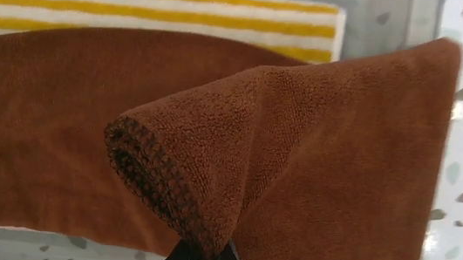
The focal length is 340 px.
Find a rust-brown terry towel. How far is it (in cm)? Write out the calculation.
Location: (32, 99)
Edge pixels: (93, 239), (124, 28)
Apparent size = sqrt((124 - 93)**2 + (239 - 28)**2) = 213 px
Actual size ~ 15.3 cm
Depth = focal length * actual size / apparent size = 340 * 15.3 / 213 = 24.4 cm
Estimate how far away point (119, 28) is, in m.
0.228
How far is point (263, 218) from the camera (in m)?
0.195
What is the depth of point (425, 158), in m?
0.215
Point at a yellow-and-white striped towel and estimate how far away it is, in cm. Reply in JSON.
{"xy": [303, 30], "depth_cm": 23.5}
